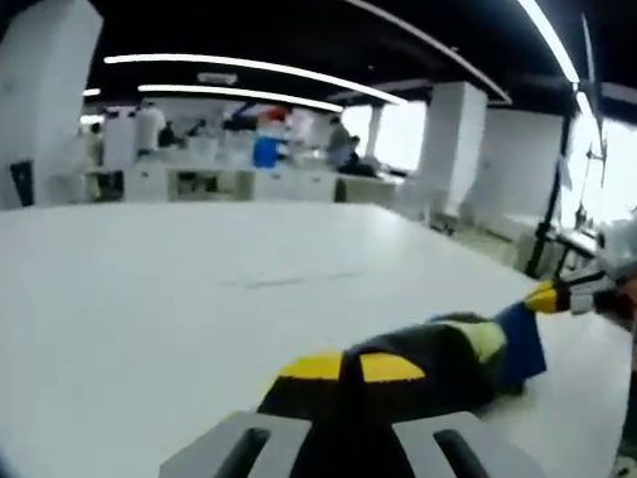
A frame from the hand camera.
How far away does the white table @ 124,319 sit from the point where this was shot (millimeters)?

I'd estimate 289 mm.

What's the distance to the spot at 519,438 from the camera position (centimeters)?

Around 16.2 cm.

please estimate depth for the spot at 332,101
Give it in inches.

The spot at 332,101 sits about 234.0 in away.

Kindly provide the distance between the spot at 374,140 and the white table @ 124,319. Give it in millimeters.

About 5965 mm apart.

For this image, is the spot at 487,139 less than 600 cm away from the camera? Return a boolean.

True

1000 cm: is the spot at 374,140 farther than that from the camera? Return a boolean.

False

